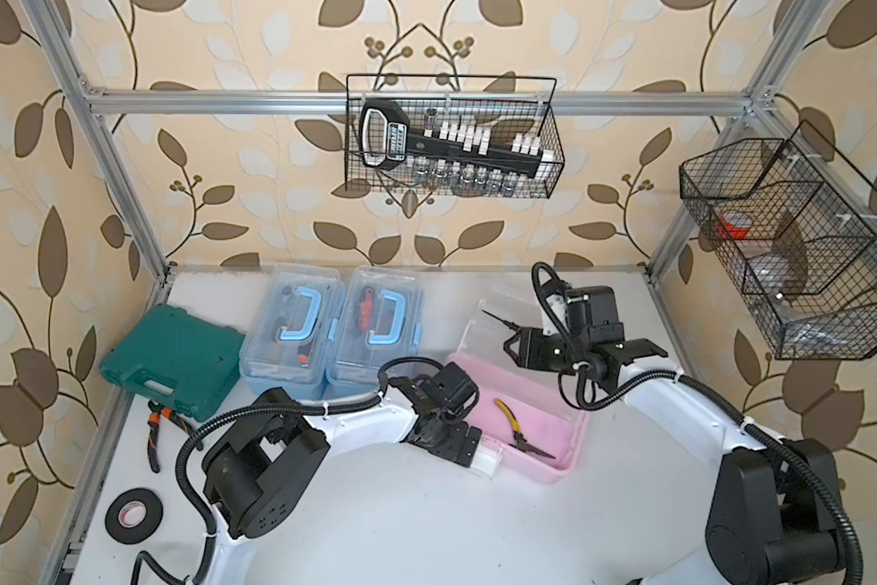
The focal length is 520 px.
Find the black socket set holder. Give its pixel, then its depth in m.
(387, 142), 0.880 m
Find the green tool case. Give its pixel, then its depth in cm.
(190, 362), 100.4 cm
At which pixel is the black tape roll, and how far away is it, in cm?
(151, 523), 85.9 cm
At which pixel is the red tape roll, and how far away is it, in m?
(731, 224), 0.820 m
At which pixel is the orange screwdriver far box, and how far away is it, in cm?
(365, 308), 105.8 cm
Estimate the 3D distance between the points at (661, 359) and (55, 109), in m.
1.019
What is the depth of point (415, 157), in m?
0.900
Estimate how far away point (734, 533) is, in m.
0.467
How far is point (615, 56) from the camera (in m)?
0.882
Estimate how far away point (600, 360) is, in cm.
65.8
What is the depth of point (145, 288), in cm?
125.1
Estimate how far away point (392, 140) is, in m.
0.876
